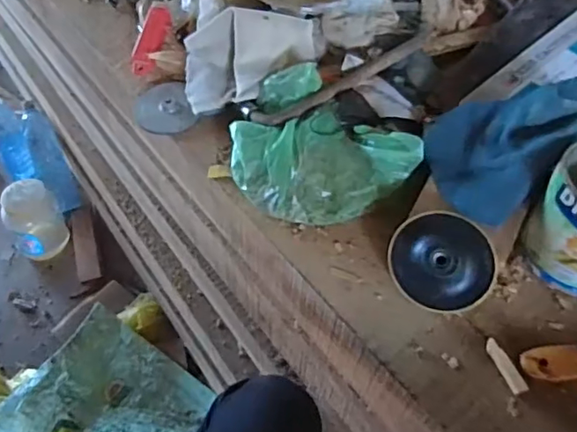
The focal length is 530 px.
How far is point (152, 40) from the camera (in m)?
0.76
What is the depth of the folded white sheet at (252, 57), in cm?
67.3
